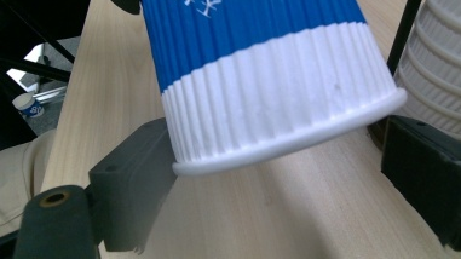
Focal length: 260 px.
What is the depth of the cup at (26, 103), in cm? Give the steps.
Actual span ≈ 9.7 cm
Edge pixels: (20, 96), (36, 116)
Span in the image = √((36 − 20)² + (116 − 96)²) = 26 px
Depth = focal length × actual span ÷ span in the image = 260 × 9.7 ÷ 26 = 97.0 cm
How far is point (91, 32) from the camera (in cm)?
32.0
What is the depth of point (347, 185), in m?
0.164
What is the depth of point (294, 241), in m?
0.147
